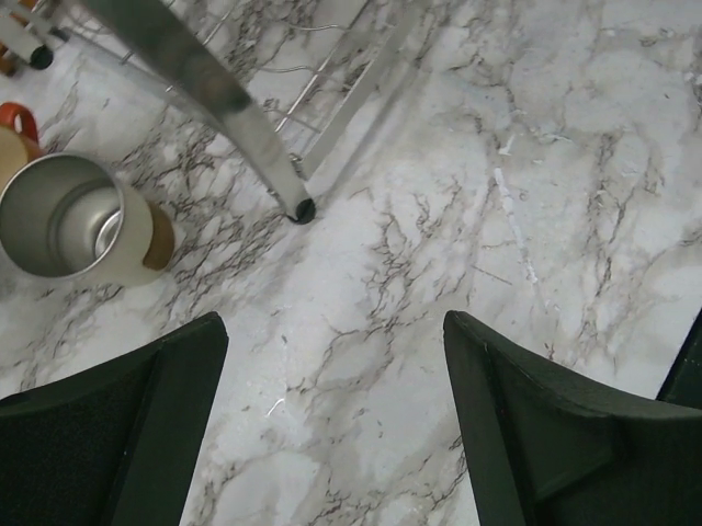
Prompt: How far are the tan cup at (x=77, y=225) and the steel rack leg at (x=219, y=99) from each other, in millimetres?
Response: Straight line: 203 mm.

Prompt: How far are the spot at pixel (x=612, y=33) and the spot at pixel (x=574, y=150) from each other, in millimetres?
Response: Straight line: 106 mm.

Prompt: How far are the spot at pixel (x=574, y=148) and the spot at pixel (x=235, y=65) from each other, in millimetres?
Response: Straight line: 275 mm.

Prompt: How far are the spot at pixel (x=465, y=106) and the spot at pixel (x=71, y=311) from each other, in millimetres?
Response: Straight line: 338 mm.

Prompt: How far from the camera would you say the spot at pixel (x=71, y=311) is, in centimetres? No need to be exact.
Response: Its depth is about 32 cm.

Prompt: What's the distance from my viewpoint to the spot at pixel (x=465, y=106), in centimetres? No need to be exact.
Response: Its depth is about 33 cm.

